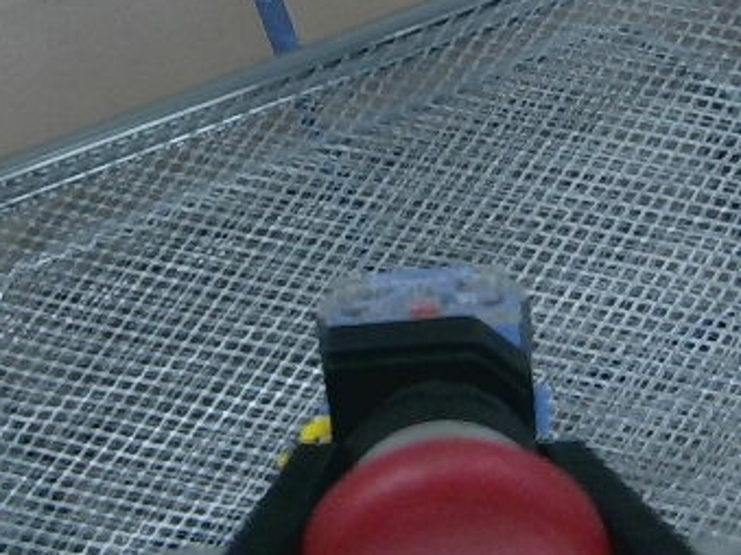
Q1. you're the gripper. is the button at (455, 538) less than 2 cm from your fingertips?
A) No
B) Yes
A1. A

